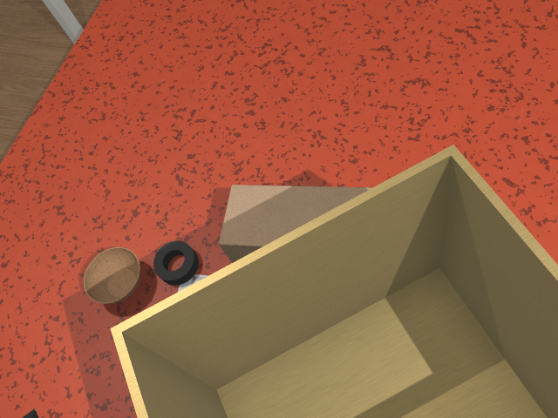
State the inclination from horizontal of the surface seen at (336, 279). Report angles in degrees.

90

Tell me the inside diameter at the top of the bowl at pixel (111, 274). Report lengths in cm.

8.0

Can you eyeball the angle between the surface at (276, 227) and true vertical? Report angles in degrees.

90

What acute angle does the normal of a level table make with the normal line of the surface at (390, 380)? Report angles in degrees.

0

